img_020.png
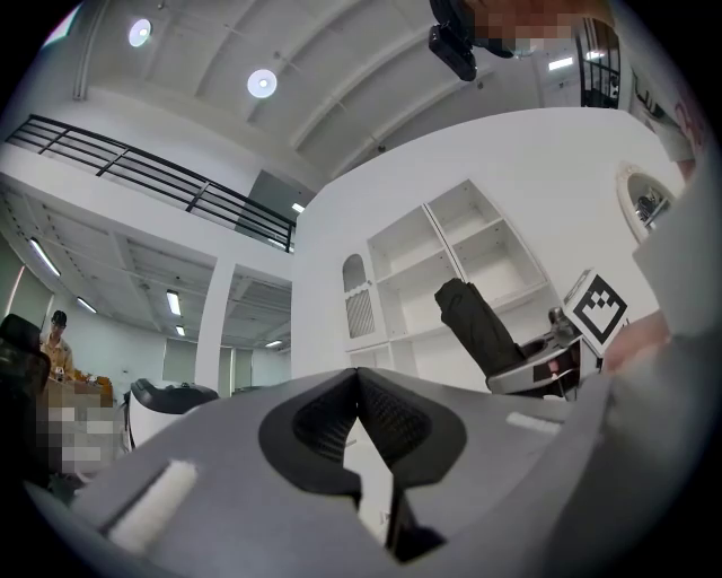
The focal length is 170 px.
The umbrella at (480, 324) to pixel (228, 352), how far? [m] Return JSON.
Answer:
{"answer_m": 7.42}
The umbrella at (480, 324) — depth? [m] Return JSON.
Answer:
{"answer_m": 0.19}
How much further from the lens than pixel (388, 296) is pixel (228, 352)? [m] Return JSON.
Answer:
{"answer_m": 4.24}
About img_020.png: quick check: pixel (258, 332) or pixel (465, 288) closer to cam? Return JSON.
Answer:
{"answer": "pixel (465, 288)"}
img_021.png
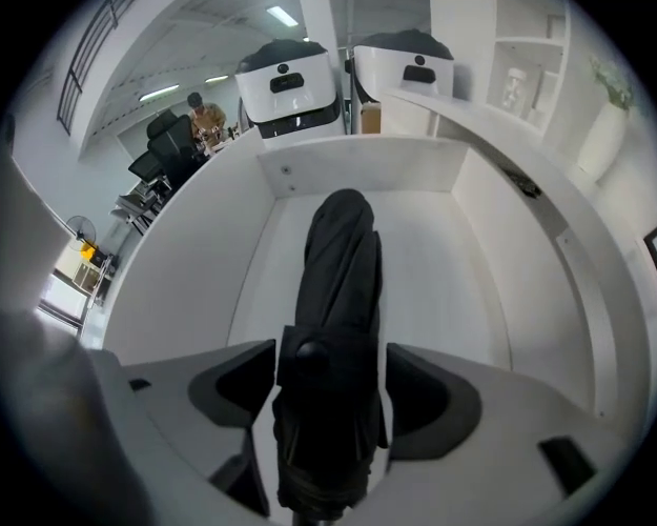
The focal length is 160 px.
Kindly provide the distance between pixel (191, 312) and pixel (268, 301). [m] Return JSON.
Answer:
{"answer_m": 0.07}
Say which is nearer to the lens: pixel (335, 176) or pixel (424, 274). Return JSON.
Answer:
{"answer": "pixel (424, 274)"}
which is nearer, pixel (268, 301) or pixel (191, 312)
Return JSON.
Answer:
{"answer": "pixel (191, 312)"}
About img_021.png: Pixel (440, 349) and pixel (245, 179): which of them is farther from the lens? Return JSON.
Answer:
{"answer": "pixel (245, 179)"}
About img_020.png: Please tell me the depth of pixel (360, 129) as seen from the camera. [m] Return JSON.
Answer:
{"answer_m": 3.72}
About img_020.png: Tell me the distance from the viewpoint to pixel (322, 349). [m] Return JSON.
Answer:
{"answer_m": 1.45}
